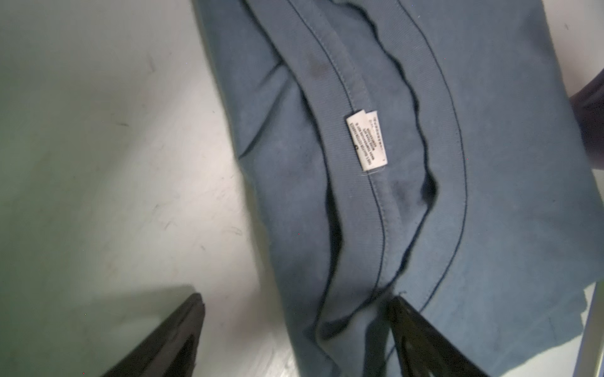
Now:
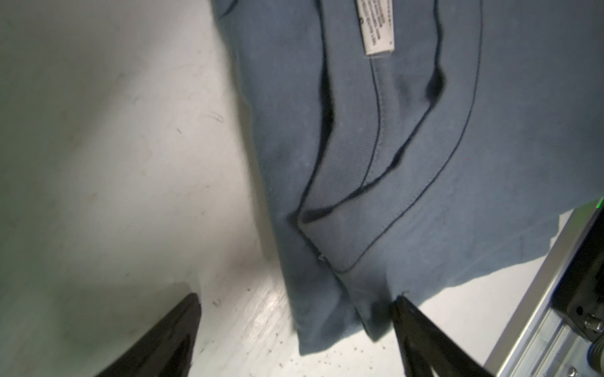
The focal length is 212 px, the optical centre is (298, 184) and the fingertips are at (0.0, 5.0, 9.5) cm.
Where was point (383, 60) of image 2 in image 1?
[379, 173]
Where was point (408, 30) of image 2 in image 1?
[397, 145]
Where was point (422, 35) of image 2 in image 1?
[409, 147]
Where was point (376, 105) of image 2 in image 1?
[378, 216]
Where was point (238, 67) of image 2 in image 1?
[255, 200]
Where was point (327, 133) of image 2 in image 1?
[337, 249]
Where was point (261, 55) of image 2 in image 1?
[275, 189]
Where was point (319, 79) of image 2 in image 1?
[325, 199]
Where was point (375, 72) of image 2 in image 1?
[373, 185]
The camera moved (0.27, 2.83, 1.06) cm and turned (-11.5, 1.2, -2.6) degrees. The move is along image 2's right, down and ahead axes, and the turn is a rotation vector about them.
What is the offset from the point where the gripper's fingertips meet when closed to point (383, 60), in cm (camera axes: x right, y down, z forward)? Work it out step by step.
Match in image 1: (379, 173)
Lens distortion: small, but non-square pixels can throw off triangulation
Estimated depth ≈ 9.2 cm
Right of the camera ≈ 3.7 cm
Down from the camera ≈ -5.1 cm
From the fingertips = (right, down, depth) - fingertips = (3.7, -5.1, 9.2) - (0.0, 5.0, 9.5) = (3.7, -10.1, -0.3) cm
If I closed now, would that point be between the fingertips? no
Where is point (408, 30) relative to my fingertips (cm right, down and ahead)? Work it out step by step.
Match in image 1: (397, 145)
Lens distortion: small, but non-square pixels can throw off triangulation
Estimated depth ≈ 9.5 cm
Right of the camera ≈ 4.9 cm
Down from the camera ≈ -6.5 cm
From the fingertips = (right, down, depth) - fingertips = (4.9, -6.5, 9.5) - (0.0, 5.0, 9.5) = (4.9, -11.5, 0.0) cm
If I closed now, would that point be between the fingertips? no
